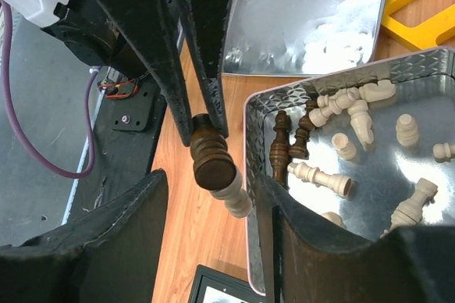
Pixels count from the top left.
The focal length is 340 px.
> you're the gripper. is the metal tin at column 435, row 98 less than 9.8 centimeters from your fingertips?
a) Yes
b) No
b) No
